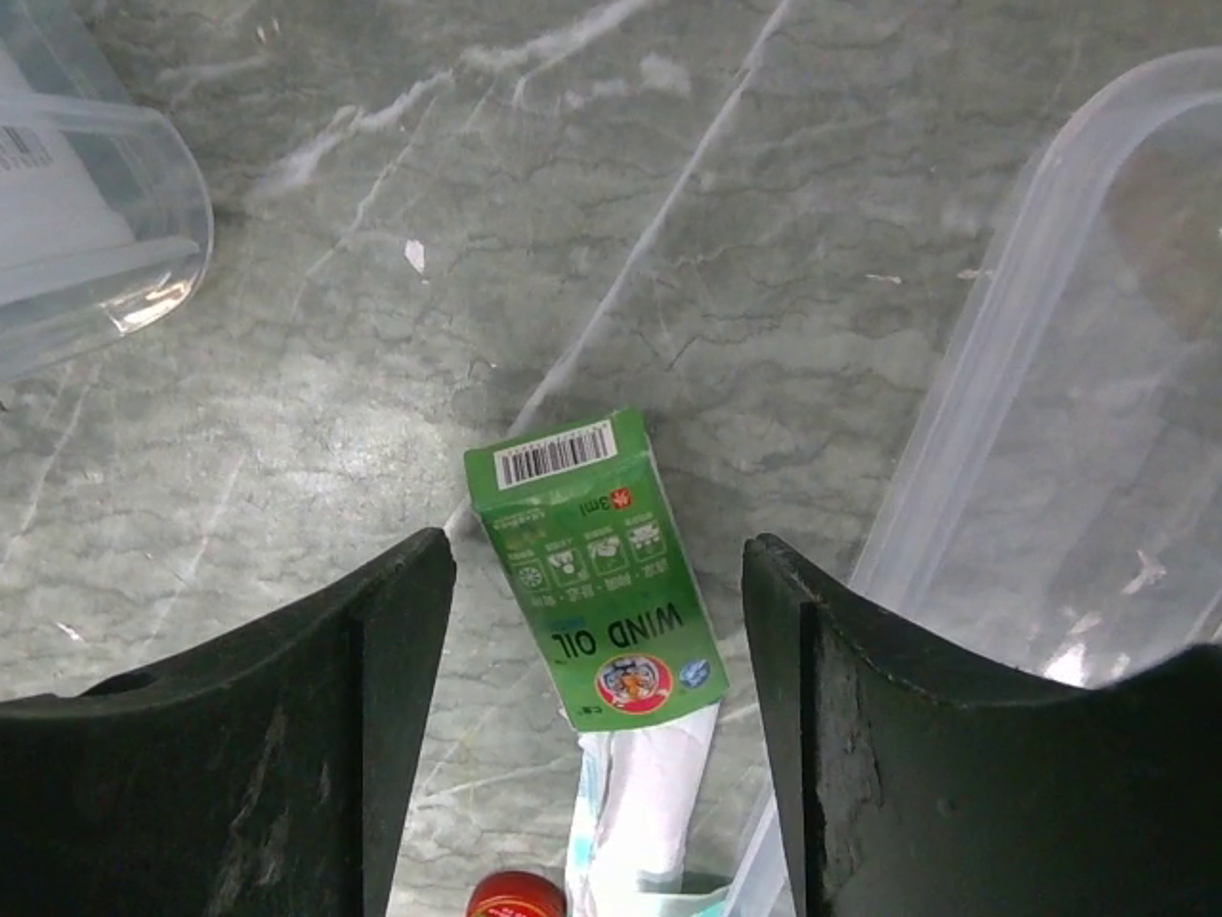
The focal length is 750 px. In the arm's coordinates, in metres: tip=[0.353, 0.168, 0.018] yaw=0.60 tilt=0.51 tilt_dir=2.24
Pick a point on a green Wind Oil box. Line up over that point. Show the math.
Green Wind Oil box: pixel (569, 505)
Where the gripper would land: (609, 537)
Gap right in the image: about -0.006 m
Gap up in the image: about 0.013 m
Image right, in the arm's axes = (cos(yaw), sin(yaw)) = (cos(0.60), sin(0.60)) = (0.825, 0.565)
Image up, in the arm's axes = (-sin(yaw), cos(yaw)) = (-0.565, 0.825)
Move = gap right * image right + gap up * image up = -0.006 * (0.825, 0.565) + 0.013 * (-0.565, 0.825) = (-0.012, 0.007) m
Goal = tip + move = (0.353, 0.168) + (-0.012, 0.007) = (0.341, 0.175) m
Length of the move = sqrt((-0.012)^2 + 0.007^2) = 0.014 m
Lined up to begin with (within 0.02 m)? 0.014 < 0.02, so yes
